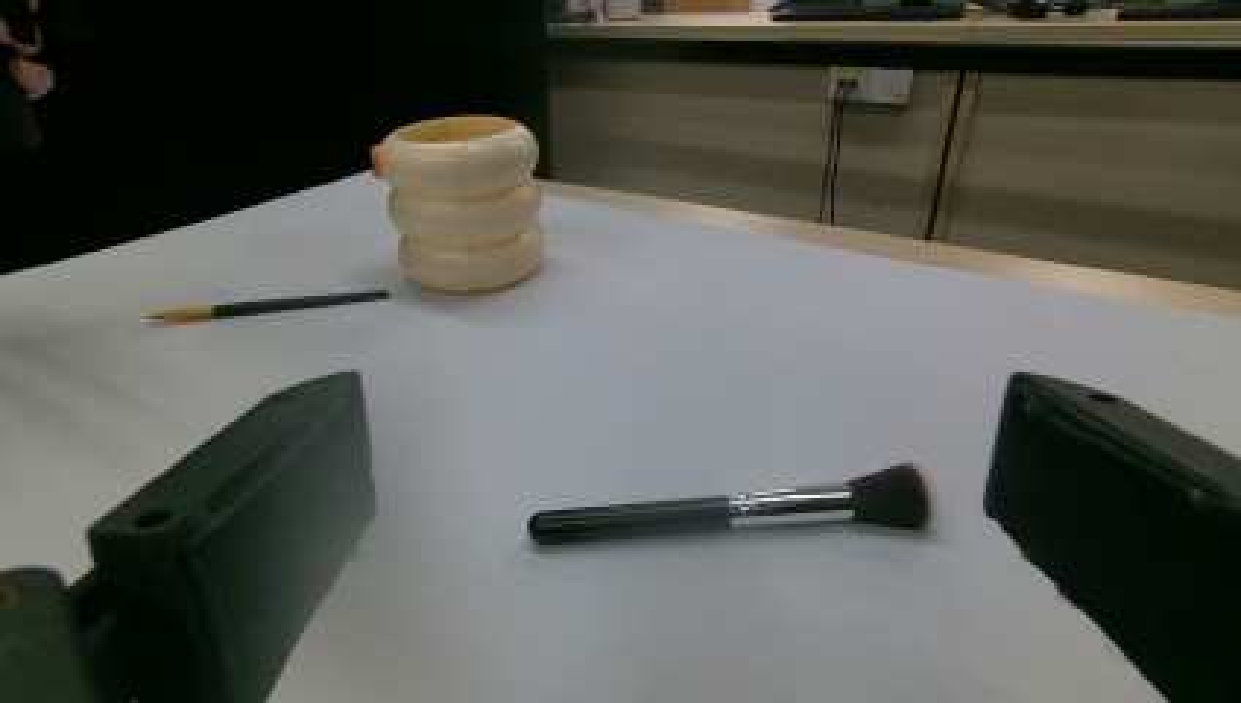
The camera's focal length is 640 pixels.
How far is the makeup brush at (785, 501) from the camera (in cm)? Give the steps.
Physical size: about 14.3 cm
Edge pixels: (539, 512), (928, 495)
Size in the image = sqrt((928 - 539)^2 + (512 - 495)^2) = 389 px
Depth = focal length * physical size / size in the image = 640 * 14.3 / 389 = 23.5 cm
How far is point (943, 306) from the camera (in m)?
0.39
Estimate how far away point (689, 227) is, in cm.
52.2
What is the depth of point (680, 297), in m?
0.41
